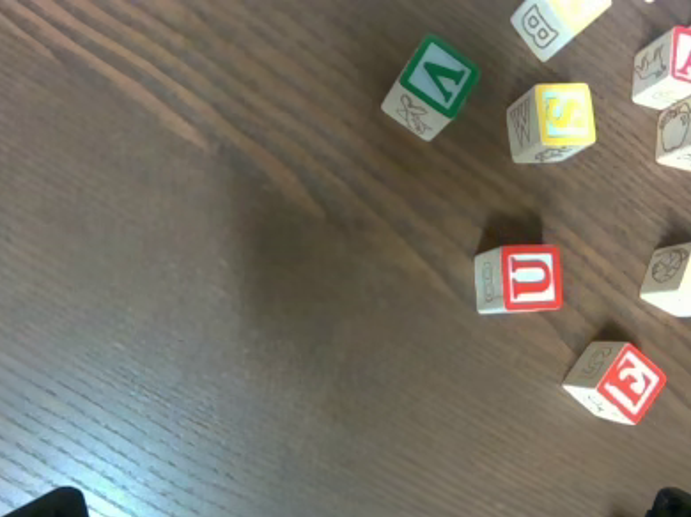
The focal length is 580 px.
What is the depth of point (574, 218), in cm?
30.9
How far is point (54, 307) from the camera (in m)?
0.251
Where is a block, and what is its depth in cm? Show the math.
Location: (438, 78)
Edges: (407, 126), (457, 51)
Size in the image = sqrt((457 - 407)**2 + (126 - 51)**2) = 90 px
Actual size ~ 4.0 cm
Depth = focal length * actual size / size in the image = 580 * 4.0 / 90 = 25.8 cm
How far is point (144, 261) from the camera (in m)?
0.260
